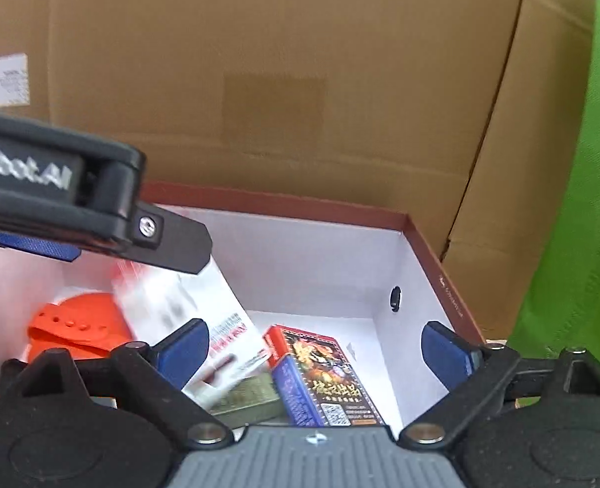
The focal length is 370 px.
range to pixel (402, 401)	23.1 cm.
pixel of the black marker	Not in frame.
pictured card pack (x, y)	(321, 375)
